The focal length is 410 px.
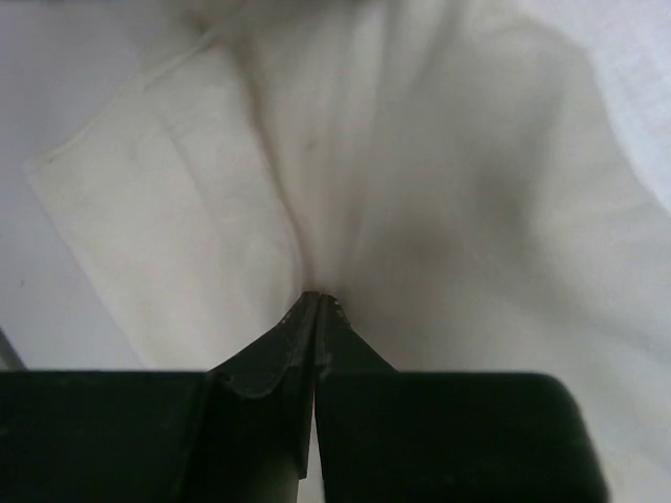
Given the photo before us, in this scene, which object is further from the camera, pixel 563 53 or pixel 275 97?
pixel 275 97

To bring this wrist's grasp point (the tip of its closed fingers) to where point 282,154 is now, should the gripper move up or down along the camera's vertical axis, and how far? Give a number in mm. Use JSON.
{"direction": "up", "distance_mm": 51}

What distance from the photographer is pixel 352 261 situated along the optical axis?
0.139 metres

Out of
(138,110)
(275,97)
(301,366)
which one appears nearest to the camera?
(301,366)

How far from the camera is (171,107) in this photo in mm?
150

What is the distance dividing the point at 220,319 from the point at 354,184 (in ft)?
0.275

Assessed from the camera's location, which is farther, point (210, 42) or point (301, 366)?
point (210, 42)

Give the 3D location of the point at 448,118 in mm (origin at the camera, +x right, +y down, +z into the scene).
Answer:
(32, -39, 116)

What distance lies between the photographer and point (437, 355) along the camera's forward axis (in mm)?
138

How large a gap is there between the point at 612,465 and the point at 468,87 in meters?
0.123

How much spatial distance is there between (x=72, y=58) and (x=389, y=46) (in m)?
0.134

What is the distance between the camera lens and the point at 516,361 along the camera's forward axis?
0.421 feet

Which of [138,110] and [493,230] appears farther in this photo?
[138,110]

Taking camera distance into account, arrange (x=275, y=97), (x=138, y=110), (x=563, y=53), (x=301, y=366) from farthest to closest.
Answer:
(x=138, y=110) > (x=275, y=97) > (x=563, y=53) > (x=301, y=366)

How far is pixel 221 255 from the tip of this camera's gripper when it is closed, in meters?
0.043

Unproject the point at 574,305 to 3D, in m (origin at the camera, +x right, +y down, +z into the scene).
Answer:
(0.068, 0.014, 0.116)

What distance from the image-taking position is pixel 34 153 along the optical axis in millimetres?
193

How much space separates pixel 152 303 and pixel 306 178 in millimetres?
100

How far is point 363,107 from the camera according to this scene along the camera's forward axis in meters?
0.122

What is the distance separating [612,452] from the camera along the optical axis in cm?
12.5

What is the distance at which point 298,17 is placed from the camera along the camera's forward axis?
0.122 m

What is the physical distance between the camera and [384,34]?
11.5 cm

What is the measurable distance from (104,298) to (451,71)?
0.604ft

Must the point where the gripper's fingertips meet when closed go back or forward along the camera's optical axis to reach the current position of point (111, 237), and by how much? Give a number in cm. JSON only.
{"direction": "forward", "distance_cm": 3.5}

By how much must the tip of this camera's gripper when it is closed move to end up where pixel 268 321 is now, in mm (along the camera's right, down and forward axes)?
(-20, 9, 14)

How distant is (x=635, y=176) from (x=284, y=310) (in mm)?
119

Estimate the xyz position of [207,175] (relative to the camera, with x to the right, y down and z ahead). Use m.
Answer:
(-0.047, -0.030, 0.151)
